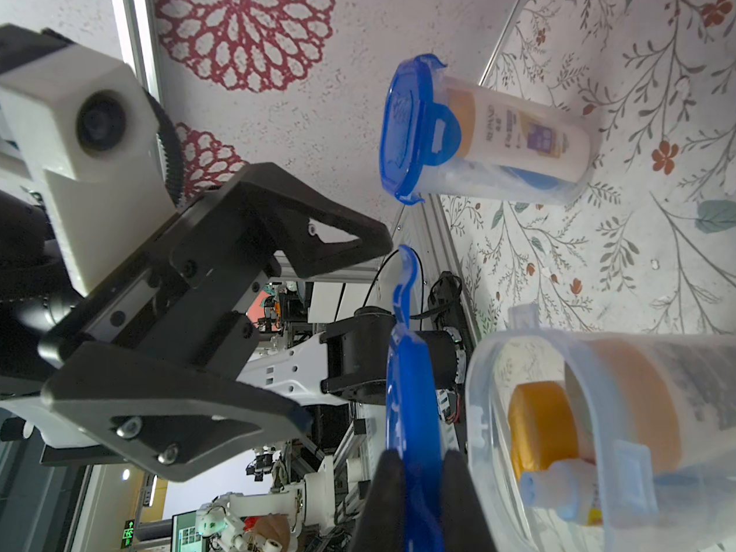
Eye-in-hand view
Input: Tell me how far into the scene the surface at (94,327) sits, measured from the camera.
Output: The distance between the lens and the surface at (94,327) is 0.143 m.
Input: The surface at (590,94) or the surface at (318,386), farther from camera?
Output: As for the surface at (590,94) and the surface at (318,386), the farther away is the surface at (318,386).
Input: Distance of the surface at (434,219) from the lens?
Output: The surface at (434,219) sits 0.554 m from the camera.
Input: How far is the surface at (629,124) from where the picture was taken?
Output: The surface at (629,124) lies at roughly 0.240 m from the camera.
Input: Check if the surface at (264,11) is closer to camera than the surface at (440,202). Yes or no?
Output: Yes
